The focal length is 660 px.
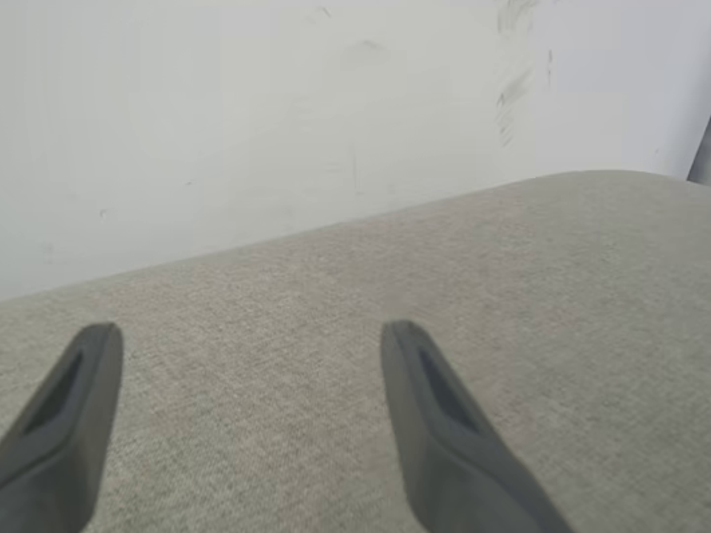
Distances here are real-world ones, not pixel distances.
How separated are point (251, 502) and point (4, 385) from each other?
0.316 feet

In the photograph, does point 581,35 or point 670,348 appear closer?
point 670,348

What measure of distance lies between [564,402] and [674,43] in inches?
29.57

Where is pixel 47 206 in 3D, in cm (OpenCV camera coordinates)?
(-19.9, -3.9, 40.7)

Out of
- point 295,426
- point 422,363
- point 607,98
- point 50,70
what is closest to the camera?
point 422,363

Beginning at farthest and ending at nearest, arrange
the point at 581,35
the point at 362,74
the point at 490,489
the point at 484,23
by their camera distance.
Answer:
the point at 581,35 > the point at 484,23 > the point at 362,74 > the point at 490,489

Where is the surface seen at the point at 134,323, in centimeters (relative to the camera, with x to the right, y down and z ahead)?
(-8.5, 2.1, 24.4)

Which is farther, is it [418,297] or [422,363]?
[418,297]

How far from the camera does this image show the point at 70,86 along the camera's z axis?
1.279ft

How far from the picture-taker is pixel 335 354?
0.774 feet

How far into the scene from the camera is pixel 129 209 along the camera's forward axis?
44.8 cm

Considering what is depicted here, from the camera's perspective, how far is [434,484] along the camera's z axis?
8.3 centimetres

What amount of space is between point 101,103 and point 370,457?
12.50 inches

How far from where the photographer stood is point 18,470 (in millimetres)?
70

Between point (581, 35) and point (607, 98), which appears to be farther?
point (607, 98)

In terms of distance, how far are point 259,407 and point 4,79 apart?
280 millimetres

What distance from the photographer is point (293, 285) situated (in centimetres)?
28.6

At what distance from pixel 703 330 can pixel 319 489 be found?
7.57 inches

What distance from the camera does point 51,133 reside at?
0.39 meters

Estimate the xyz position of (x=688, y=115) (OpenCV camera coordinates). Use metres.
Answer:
(0.440, -0.201, 0.941)

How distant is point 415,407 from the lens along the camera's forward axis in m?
0.09

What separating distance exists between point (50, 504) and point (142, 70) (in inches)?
15.48

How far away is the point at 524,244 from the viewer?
0.36m
